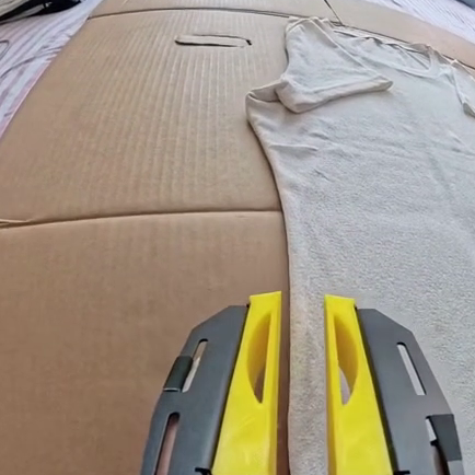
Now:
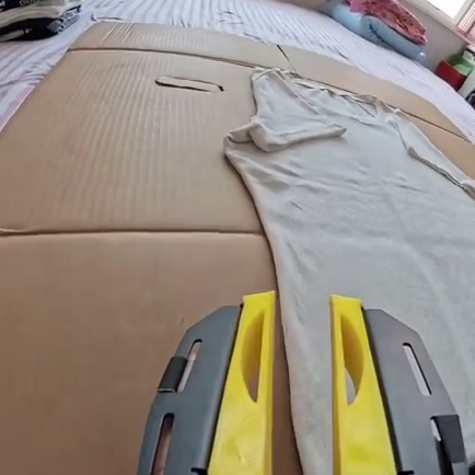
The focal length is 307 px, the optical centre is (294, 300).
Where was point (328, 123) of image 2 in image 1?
[372, 75]
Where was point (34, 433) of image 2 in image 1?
[35, 426]
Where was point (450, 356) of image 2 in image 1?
out of view
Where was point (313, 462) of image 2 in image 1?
out of view
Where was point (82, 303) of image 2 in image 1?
[80, 296]
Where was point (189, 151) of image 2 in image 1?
[205, 117]
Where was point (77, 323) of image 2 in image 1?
[75, 317]
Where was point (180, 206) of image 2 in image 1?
[187, 181]
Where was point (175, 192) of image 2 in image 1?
[184, 165]
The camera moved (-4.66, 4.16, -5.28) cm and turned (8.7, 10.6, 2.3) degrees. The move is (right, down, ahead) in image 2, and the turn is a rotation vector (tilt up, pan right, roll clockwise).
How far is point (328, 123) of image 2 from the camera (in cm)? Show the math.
Same point in image 1: (372, 75)
Lens distortion: too large to triangulate
Depth by eye ≈ 68.9 cm
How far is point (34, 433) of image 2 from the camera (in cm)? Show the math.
Same point in image 1: (35, 426)
Lens distortion: too large to triangulate
Depth by eye ≈ 20.3 cm
